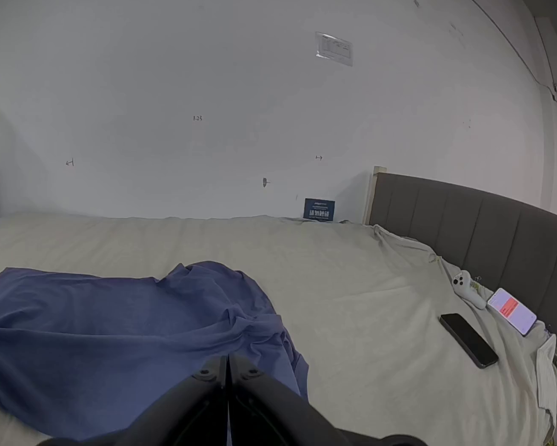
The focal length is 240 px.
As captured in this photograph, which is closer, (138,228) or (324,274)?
(324,274)

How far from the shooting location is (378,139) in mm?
1292

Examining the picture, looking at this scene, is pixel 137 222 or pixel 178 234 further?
pixel 137 222

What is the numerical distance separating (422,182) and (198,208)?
100.1 cm

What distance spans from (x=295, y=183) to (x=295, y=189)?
0.030m

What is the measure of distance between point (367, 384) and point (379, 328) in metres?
0.141

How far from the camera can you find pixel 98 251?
0.505 meters

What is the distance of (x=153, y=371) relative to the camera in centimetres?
21.7

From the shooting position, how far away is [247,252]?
65.9cm

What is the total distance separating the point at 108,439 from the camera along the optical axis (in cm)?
3.5

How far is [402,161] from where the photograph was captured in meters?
1.374

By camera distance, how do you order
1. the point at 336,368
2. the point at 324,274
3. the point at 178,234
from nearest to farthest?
the point at 336,368
the point at 324,274
the point at 178,234

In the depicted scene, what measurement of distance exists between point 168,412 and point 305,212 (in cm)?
122.6

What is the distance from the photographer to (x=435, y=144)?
4.695 feet

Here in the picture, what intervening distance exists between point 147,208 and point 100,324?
861mm

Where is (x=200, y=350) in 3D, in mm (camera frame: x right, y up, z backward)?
(-91, -156, -256)

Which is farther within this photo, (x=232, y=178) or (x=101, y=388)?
(x=232, y=178)

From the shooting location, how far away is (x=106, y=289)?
1.131 ft

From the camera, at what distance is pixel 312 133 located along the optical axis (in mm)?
1179

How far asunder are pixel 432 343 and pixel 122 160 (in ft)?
4.130

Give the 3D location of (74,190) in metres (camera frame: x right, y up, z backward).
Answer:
(-0.965, 0.194, -0.881)

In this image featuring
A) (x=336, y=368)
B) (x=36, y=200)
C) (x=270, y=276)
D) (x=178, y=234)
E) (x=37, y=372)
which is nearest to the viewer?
(x=37, y=372)

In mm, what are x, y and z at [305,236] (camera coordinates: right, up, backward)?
(98, -47, -882)
